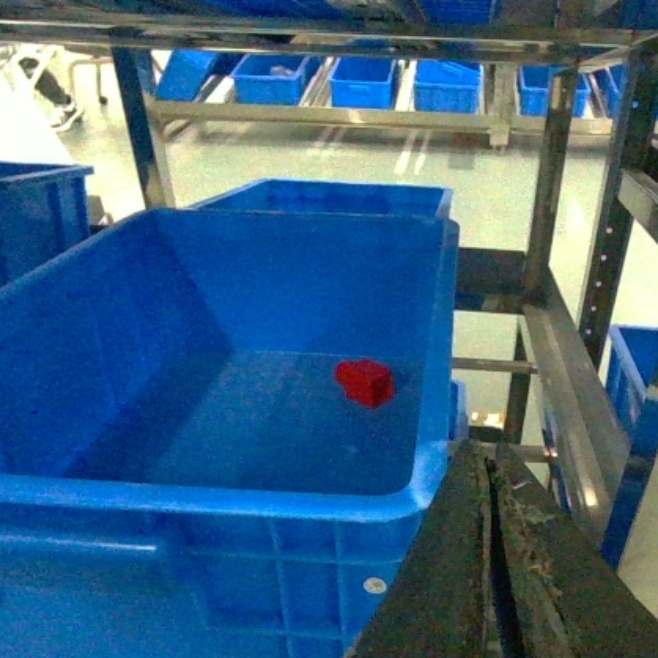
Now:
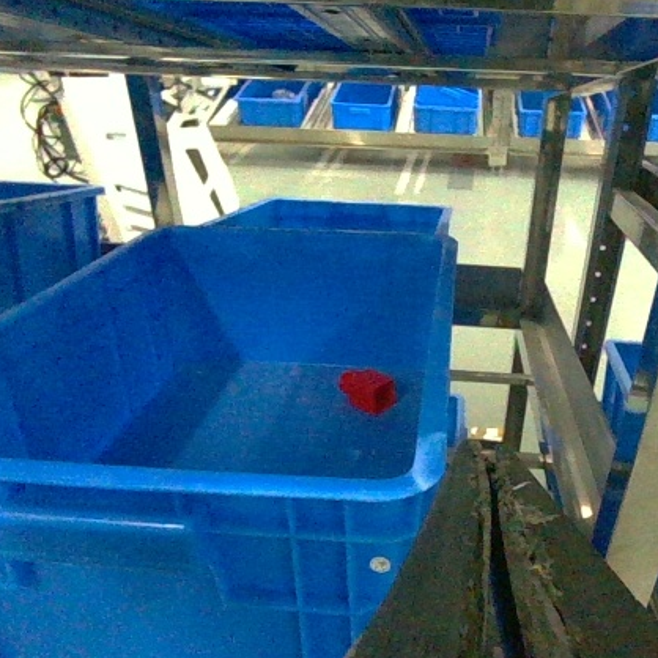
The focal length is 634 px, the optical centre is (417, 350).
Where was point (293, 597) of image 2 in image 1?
[280, 620]
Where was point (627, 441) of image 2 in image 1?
[643, 446]
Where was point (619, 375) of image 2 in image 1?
[624, 360]
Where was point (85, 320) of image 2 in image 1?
[64, 310]
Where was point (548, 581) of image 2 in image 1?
on the gripper
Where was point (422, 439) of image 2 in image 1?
[421, 445]
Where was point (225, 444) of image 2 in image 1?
[216, 439]
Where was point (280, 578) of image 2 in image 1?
[266, 600]
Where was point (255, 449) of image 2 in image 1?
[247, 444]
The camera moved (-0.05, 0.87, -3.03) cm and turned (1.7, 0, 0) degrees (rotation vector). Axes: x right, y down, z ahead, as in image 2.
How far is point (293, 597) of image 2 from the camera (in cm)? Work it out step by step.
Match in image 1: (280, 620)
Lens distortion: small
Corrected for the turn = (280, 620) rotated by (-1.7, 0, 0) degrees = (278, 643)
Parallax in y = 643 - 597 = 46 px
Pixels from centre = 643 - 350 = 293 px
Depth = (focal length * move down - pixels from centre * move ahead) / parallax = (634 * 0.87 - 293 * (-3.03)) / 46 = (551.58 - (-887.79)) / 46 = 1439.37 / 46 = 31.3 cm
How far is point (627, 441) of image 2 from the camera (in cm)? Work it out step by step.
Match in image 1: (643, 446)
Lens distortion: small
Corrected for the turn = (643, 446) rotated by (-1.7, 0, 0) degrees = (644, 465)
Parallax in y = 465 - 441 = 24 px
Pixels from centre = 465 - 350 = 115 px
Depth = (focal length * move down - pixels from centre * move ahead) / parallax = (634 * 0.87 - 115 * (-3.03)) / 24 = (551.58 - (-348.45)) / 24 = 900.03 / 24 = 37.5 cm
